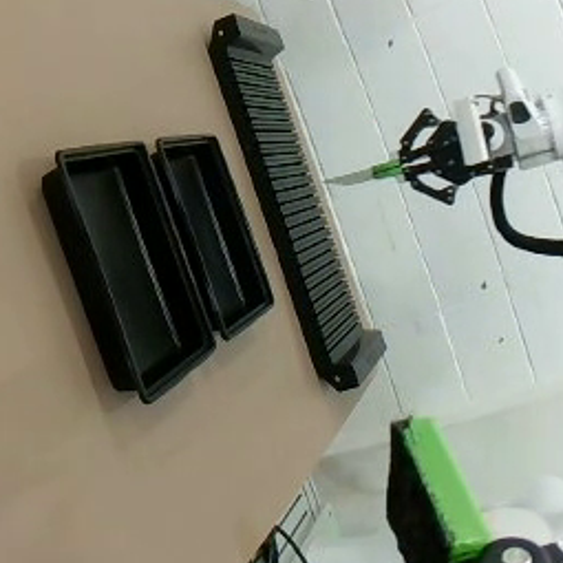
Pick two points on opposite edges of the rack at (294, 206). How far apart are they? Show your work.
Real size ≈ 49.0 cm
Opposite edges: (233, 13), (359, 387)
Size in pixels = sqrt((359 - 233)^2 + (387 - 13)^2) = 395 px
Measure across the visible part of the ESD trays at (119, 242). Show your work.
Real size ≈ 19.5 cm
Opposite edges: (86, 146), (171, 388)
Size in pixels = sqrt((171 - 86)^2 + (388 - 146)^2) = 256 px
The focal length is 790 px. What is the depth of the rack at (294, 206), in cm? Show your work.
Depth = focal length * real size / size in pixels = 790 * 49.0 / 395 = 98.0 cm
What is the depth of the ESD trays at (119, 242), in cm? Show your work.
Depth = focal length * real size / size in pixels = 790 * 19.5 / 256 = 60.2 cm
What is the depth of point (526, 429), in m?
2.00
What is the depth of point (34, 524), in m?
0.45
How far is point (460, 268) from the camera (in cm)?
203.8
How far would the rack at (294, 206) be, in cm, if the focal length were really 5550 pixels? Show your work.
Depth = focal length * real size / size in pixels = 5550 * 49.0 / 395 = 688.5 cm
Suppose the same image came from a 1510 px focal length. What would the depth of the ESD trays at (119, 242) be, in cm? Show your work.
Depth = focal length * real size / size in pixels = 1510 * 19.5 / 256 = 115.0 cm
